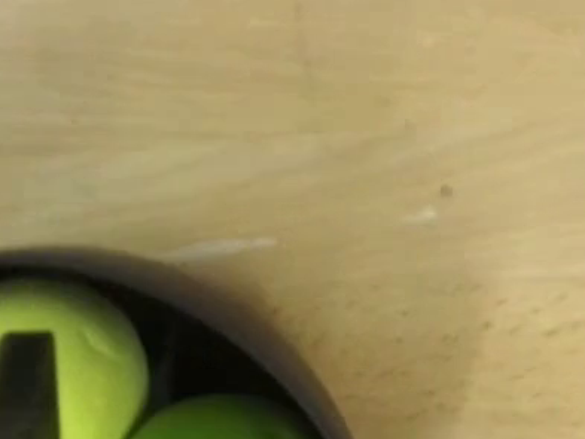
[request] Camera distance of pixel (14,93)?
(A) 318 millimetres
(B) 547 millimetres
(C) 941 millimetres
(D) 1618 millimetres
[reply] (A)
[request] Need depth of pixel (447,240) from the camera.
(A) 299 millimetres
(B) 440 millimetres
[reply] (A)
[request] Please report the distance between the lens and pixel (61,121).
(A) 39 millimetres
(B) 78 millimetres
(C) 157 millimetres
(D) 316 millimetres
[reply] (D)
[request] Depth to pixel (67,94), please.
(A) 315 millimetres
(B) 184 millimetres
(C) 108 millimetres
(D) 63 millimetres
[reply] (A)
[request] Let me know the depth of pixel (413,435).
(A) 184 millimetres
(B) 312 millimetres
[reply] (B)
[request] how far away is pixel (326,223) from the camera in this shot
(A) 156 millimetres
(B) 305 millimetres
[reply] (B)
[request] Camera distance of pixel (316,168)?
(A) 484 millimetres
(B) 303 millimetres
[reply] (B)
